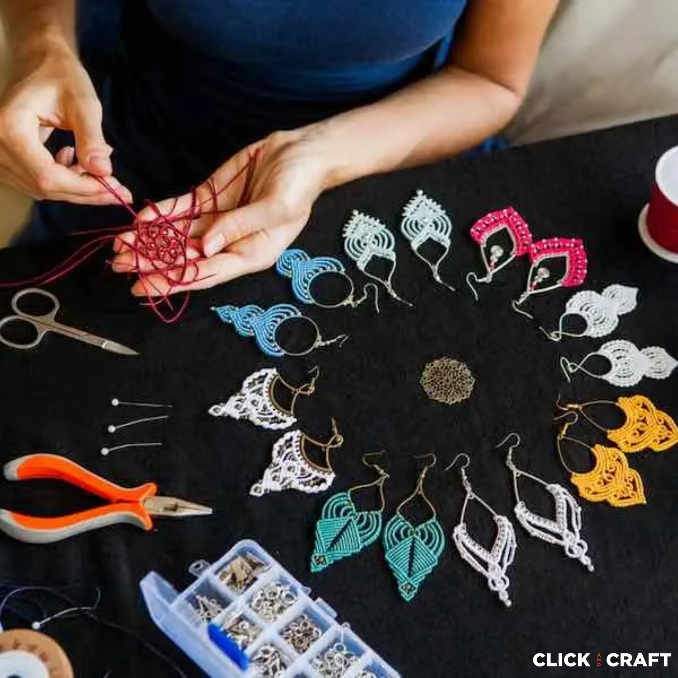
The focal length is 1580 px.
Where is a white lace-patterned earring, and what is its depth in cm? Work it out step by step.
Position in the image: (478, 552)
Opposite edges: (456, 455), (507, 606)
Span in pixels = sqrt((507 - 456)^2 + (606 - 455)^2) = 159 px
Actual span ≈ 9.0 cm
Depth = focal length * actual span / span in pixels = 1580 * 9.0 / 159 = 89.4 cm
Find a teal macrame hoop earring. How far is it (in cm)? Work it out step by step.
Position in the image: (413, 542)
Opposite edges: (405, 599), (425, 455)
Span in pixels = sqrt((425 - 405)^2 + (599 - 455)^2) = 145 px
Actual span ≈ 8.1 cm
Depth = focal length * actual span / span in pixels = 1580 * 8.1 / 145 = 88.3 cm
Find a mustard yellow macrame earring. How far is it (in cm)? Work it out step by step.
Position in the image: (602, 472)
Opposite edges: (556, 419), (644, 503)
Span in pixels = sqrt((644 - 556)^2 + (503 - 419)^2) = 122 px
Actual span ≈ 7.0 cm
Depth = focal length * actual span / span in pixels = 1580 * 7.0 / 122 = 90.7 cm
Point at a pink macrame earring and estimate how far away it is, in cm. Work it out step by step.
Position in the image: (495, 248)
Opposite edges: (473, 295), (515, 211)
Span in pixels = sqrt((515 - 473)^2 + (295 - 211)^2) = 94 px
Actual span ≈ 6.0 cm
Depth = focal length * actual span / span in pixels = 1580 * 6.0 / 94 = 100.9 cm
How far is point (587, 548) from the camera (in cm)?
89.4
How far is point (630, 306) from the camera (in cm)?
98.1
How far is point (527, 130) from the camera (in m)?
1.201
